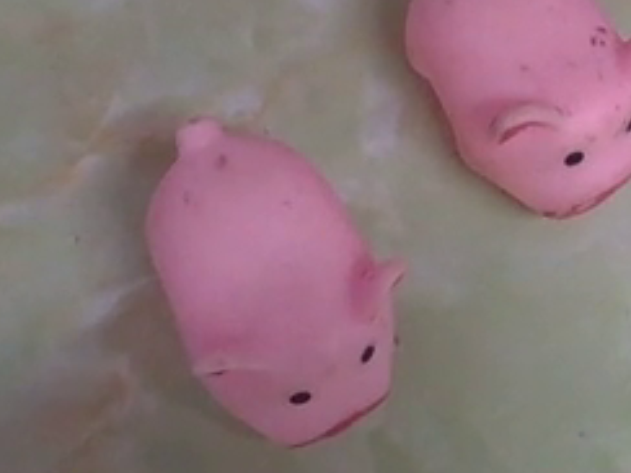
Tell me the width of the pink pig seen at <278, 293> in the real world. [metres] Reply in plain English.
The width across the pink pig seen at <278, 293> works out to 0.031 meters.
From end to end, how long is the pink pig seen at <278, 293>, in metres? Reply in plain English.
The span of the pink pig seen at <278, 293> along its longest direction is 0.045 meters.
